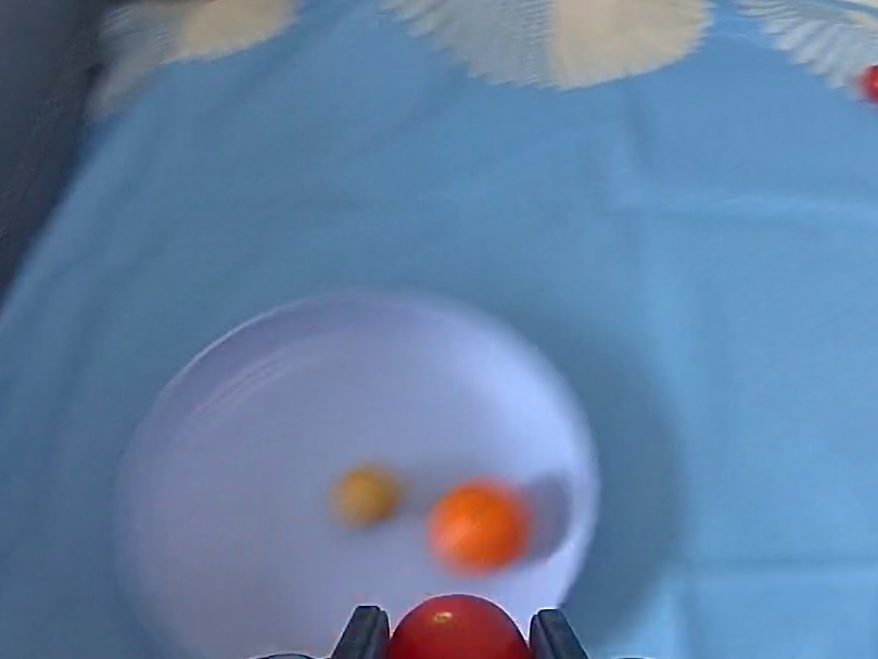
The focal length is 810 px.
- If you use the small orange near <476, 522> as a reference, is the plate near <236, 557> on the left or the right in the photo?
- Left.
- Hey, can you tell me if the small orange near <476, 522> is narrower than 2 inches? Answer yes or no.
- Yes.
